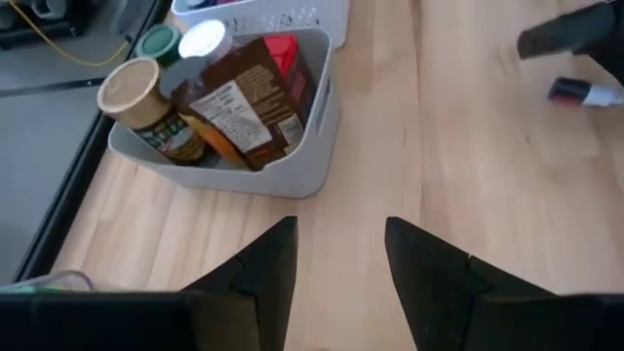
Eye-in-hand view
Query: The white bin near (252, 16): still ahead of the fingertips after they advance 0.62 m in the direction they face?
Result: no
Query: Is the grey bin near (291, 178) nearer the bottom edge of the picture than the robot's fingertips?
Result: no
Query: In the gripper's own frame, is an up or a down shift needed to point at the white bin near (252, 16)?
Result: up
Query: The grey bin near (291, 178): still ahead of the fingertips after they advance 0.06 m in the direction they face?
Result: yes
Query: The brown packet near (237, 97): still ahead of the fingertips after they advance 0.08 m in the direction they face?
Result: yes
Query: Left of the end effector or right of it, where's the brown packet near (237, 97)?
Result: left
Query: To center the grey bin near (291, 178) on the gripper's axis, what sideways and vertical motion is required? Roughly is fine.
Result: 3 cm left / 3 cm down
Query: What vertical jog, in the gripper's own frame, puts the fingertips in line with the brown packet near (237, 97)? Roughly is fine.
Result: 3 cm up
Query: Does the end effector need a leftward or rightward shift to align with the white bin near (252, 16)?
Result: left
